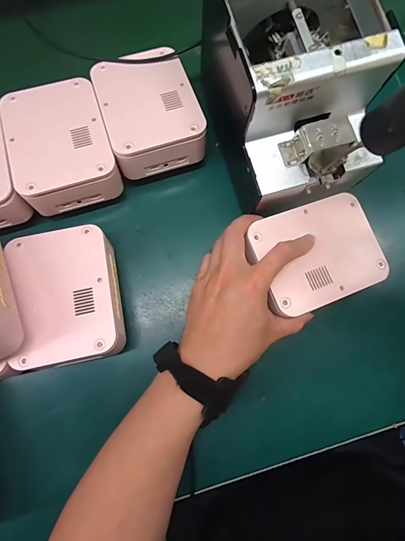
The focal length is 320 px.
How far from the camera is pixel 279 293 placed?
0.300 metres

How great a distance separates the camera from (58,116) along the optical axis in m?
0.331

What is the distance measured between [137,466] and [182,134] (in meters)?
0.298

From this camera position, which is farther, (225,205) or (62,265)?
(225,205)

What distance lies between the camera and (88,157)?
1.042 feet

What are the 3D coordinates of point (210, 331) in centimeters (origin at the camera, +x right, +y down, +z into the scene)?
(0.7, 5.1, 27.1)

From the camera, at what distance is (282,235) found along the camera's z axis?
1.029 feet

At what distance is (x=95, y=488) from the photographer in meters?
0.260

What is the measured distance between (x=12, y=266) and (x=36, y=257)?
2.3cm

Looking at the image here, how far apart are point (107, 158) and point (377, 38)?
247 mm

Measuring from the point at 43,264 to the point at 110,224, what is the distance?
0.089 metres

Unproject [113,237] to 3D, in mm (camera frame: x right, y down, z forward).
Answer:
(-101, -37, 363)

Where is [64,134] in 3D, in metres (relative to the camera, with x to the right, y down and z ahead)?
(-0.139, -0.137, 0.325)

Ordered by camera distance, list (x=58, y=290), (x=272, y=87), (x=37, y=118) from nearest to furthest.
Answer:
1. (x=272, y=87)
2. (x=58, y=290)
3. (x=37, y=118)

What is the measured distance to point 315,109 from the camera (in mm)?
308

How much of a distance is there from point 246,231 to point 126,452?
0.217 m

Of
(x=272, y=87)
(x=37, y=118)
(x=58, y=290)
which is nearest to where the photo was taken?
(x=272, y=87)

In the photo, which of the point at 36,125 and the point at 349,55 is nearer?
the point at 349,55

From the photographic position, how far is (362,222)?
0.329 metres

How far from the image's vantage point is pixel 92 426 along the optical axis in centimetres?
35.7

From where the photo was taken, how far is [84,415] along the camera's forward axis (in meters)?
0.354

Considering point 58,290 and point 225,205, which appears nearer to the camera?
point 58,290

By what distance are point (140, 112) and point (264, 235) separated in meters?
0.179
